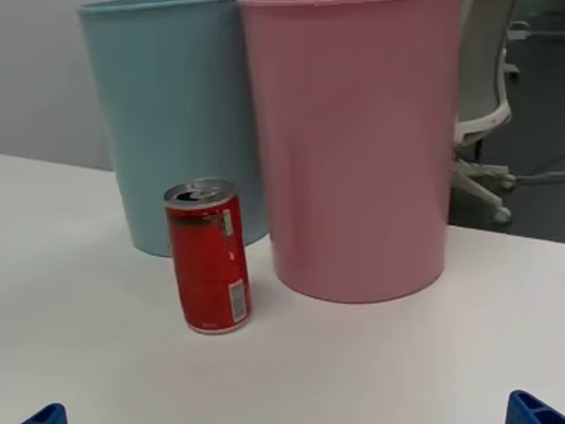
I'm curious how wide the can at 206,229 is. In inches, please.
1.9
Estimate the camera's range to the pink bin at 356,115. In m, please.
0.388
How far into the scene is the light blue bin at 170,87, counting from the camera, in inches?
18.7
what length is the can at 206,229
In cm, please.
11.1
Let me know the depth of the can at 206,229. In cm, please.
39.6
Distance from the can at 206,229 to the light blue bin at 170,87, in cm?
14.6
